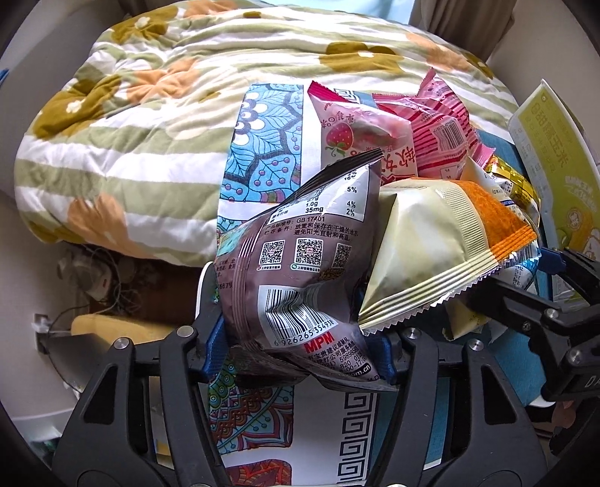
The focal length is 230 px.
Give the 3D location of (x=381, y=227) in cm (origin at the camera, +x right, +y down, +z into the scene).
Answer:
(3.4, -0.1, 9.1)

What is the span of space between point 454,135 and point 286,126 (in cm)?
15.5

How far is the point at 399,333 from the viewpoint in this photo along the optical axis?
74mm

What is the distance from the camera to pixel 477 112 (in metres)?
0.51

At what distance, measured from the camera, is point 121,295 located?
73.6cm

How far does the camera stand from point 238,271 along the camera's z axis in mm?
88

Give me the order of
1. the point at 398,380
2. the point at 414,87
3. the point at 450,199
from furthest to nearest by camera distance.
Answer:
the point at 414,87, the point at 450,199, the point at 398,380

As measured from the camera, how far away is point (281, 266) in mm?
82

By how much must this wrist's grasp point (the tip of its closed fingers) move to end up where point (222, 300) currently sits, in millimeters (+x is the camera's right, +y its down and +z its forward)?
(-31, -6, -42)

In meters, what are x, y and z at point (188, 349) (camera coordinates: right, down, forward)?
(-0.039, 0.042, 0.067)

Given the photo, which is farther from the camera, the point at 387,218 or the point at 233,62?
the point at 233,62

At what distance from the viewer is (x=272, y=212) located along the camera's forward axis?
0.327 feet

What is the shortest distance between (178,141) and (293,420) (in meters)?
0.53

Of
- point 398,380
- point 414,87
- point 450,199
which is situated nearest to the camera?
point 398,380

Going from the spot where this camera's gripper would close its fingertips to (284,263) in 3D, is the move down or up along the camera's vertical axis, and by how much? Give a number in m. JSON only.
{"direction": "up", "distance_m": 0.023}

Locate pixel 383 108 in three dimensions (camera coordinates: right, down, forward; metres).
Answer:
(0.069, -0.100, 0.161)

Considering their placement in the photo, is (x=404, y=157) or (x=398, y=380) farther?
(x=404, y=157)

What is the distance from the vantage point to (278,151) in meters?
0.20

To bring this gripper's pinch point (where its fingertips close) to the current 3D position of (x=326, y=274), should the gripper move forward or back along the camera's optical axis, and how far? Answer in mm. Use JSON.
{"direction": "back", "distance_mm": 48}

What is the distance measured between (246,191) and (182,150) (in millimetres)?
353

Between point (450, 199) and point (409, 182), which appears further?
point (409, 182)

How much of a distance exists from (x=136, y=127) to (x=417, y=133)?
595 mm

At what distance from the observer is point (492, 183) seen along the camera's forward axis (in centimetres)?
9.2

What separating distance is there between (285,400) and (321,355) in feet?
0.32

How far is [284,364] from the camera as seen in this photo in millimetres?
88

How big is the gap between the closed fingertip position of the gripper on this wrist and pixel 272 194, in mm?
85

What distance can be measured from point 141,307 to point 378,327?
3.327ft
